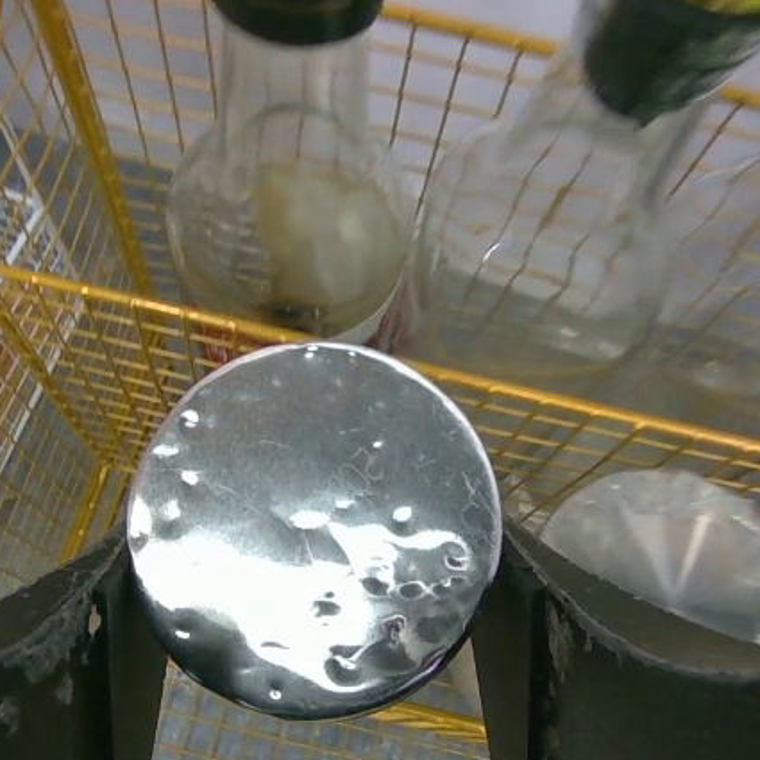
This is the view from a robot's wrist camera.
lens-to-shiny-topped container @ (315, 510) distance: 4.2 in
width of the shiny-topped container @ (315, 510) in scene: 2.2 in
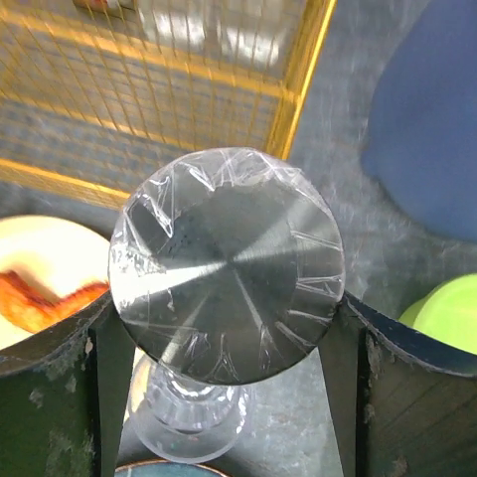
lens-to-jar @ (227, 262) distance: 4.2 in
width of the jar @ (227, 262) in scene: 2.6 in
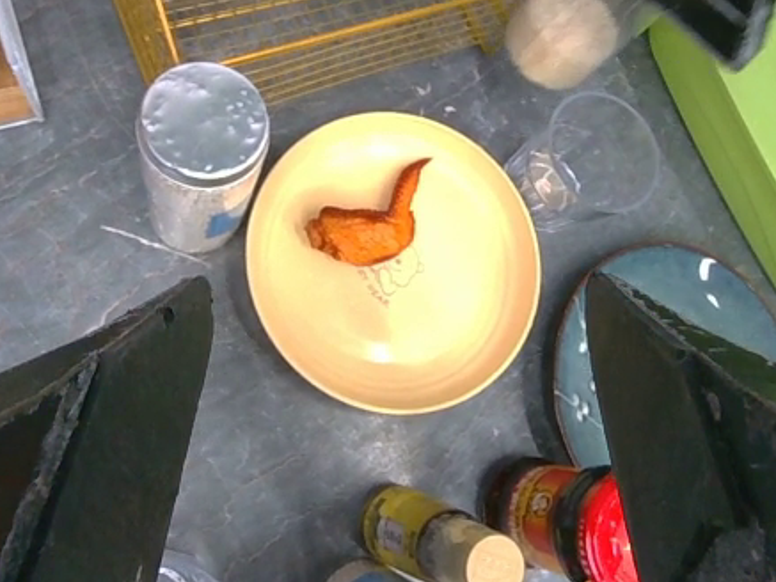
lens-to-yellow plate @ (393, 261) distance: 18.6 in
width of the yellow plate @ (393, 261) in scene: 7.8 in
